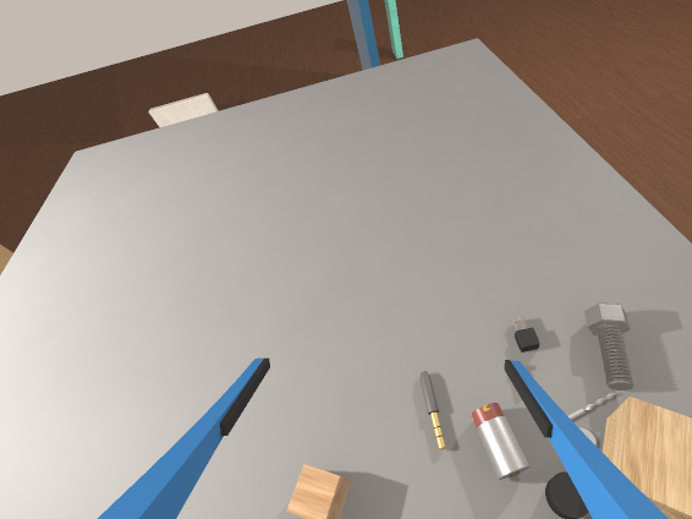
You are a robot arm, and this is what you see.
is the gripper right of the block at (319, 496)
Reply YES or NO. YES
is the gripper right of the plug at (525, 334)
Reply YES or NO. NO
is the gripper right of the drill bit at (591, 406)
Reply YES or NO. NO
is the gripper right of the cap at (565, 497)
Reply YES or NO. NO
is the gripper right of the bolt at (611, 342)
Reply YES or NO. NO
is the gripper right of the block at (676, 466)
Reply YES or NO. NO
